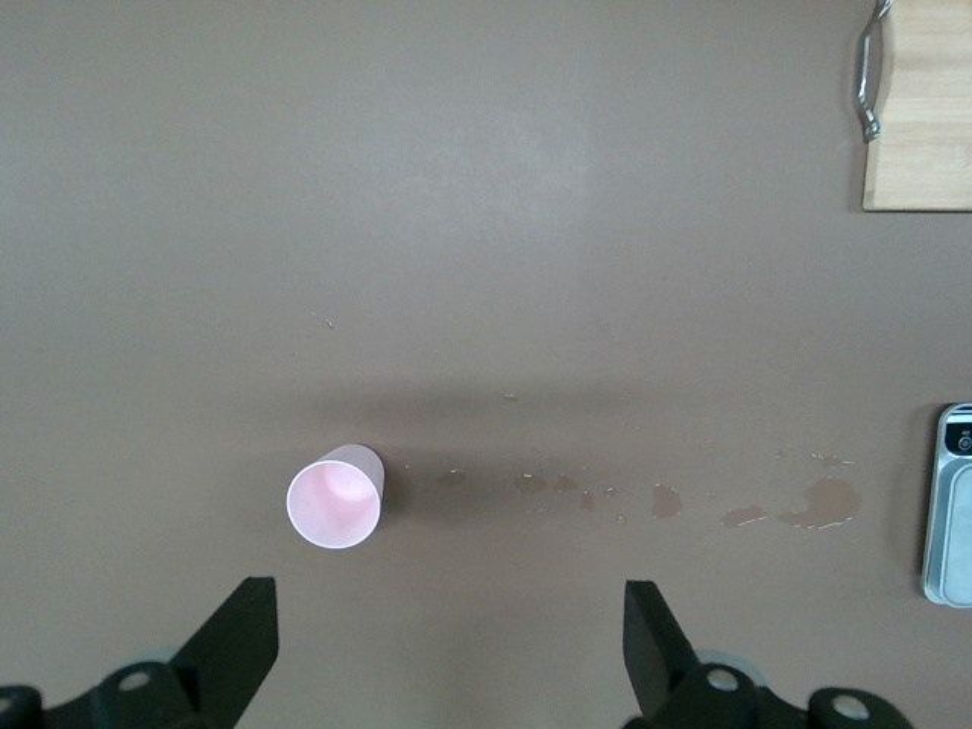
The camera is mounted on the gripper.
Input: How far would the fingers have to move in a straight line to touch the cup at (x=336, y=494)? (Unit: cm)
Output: Roughly 42.3 cm.
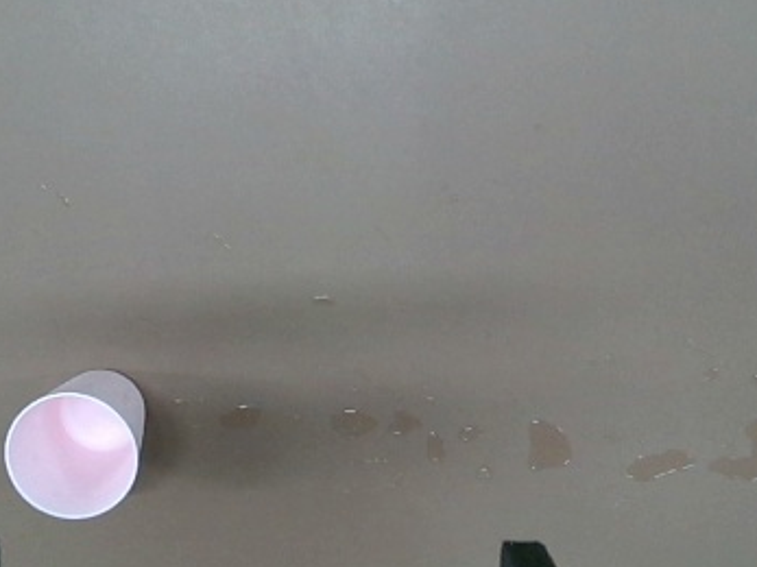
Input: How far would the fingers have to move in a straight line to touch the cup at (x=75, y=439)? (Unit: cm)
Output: Roughly 43.1 cm.
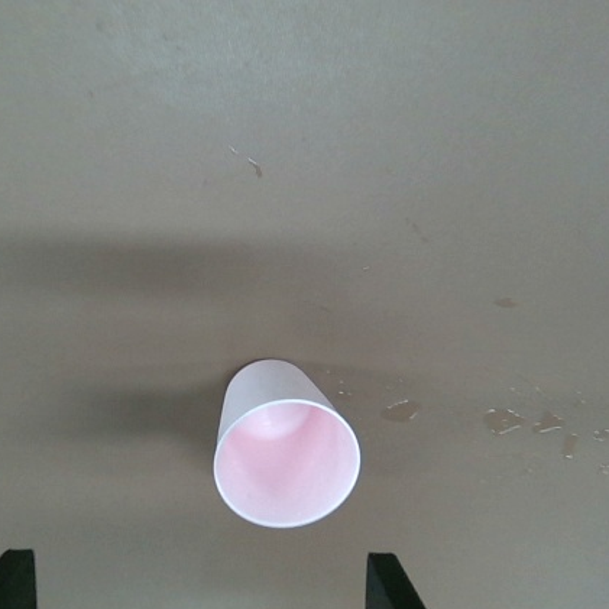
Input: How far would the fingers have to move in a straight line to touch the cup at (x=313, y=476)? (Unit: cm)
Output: Roughly 17.1 cm.
